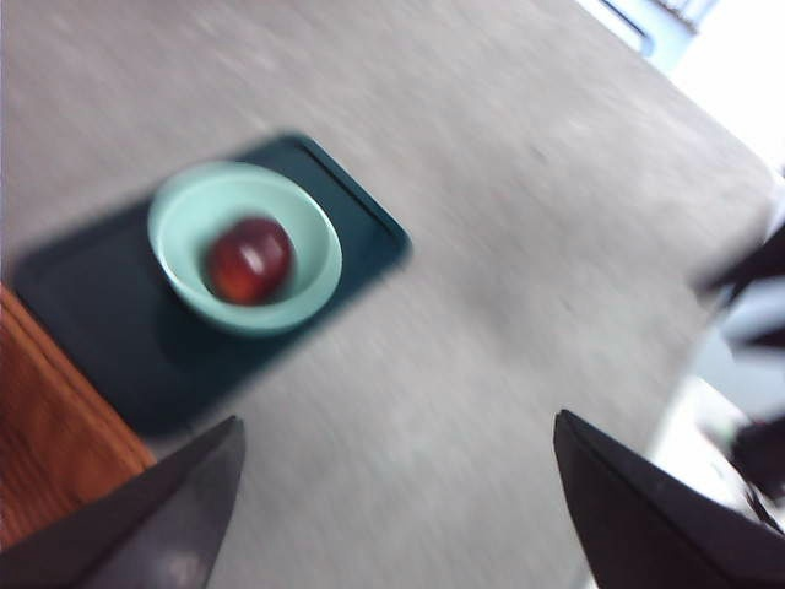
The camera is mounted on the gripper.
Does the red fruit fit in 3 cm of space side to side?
Nope.
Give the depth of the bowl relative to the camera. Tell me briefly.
The depth of the bowl is 40.6 cm.
